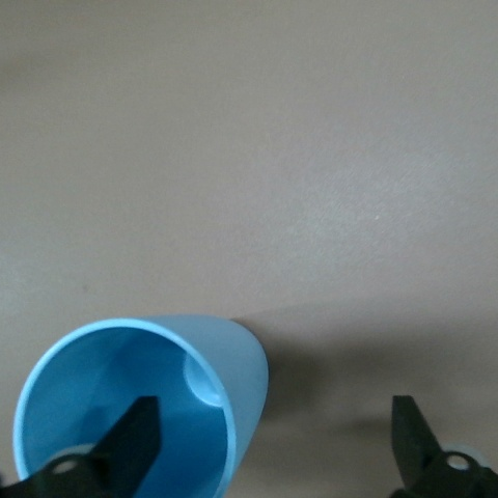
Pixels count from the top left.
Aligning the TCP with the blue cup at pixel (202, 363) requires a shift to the left.
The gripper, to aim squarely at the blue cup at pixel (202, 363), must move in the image up.
